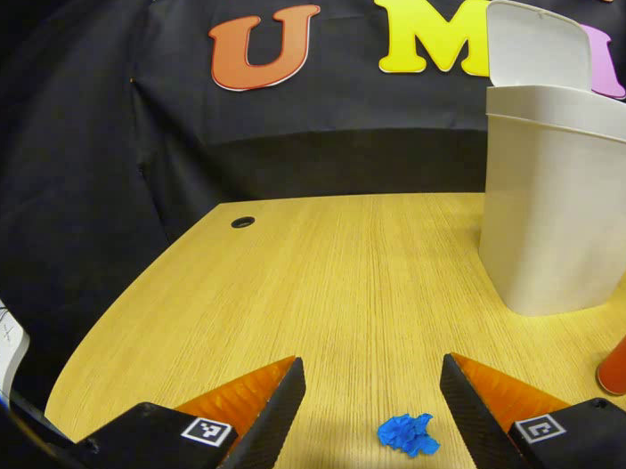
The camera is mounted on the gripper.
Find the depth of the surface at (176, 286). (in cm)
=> 40.9 cm
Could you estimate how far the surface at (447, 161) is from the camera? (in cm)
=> 58.2 cm
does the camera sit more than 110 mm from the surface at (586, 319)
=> yes
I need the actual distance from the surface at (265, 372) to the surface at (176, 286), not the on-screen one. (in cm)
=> 34.4 cm
